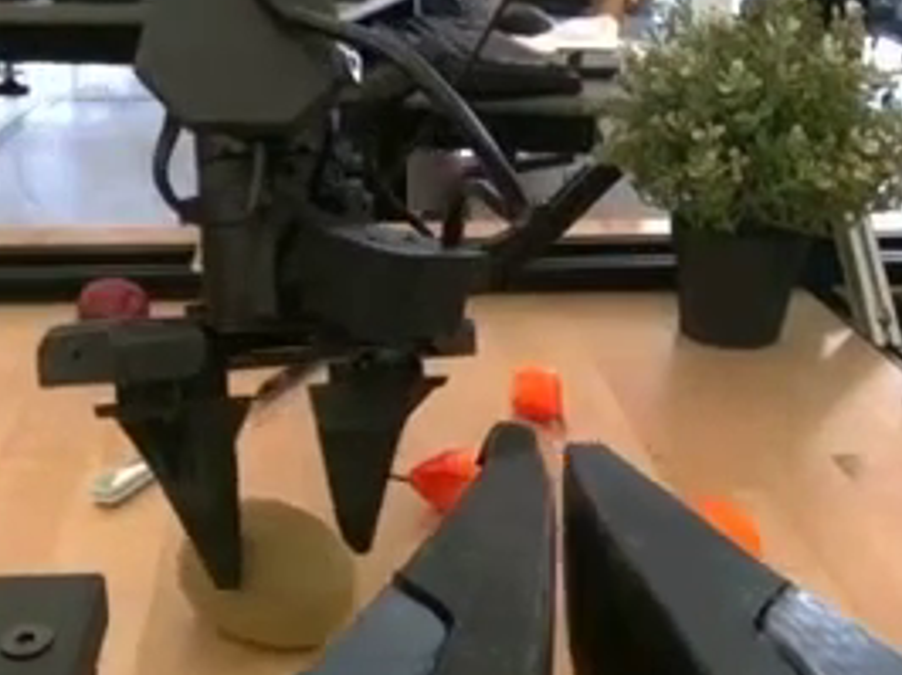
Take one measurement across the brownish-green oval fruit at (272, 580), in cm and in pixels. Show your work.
True size ≈ 6.0 cm
Opposite edges: (210, 629), (334, 534)
Size in pixels = √((334 − 210)² + (629 − 534)²) = 156 px
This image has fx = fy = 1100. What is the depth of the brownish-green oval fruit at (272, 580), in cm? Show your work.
Depth = focal length × true size / size in pixels = 1100 × 6.0 / 156 = 42.3 cm
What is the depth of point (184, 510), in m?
0.379
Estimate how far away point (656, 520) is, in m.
0.086
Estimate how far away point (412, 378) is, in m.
0.435
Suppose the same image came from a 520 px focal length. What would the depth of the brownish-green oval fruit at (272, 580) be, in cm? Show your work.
Depth = focal length × true size / size in pixels = 520 × 6.0 / 156 = 20.0 cm
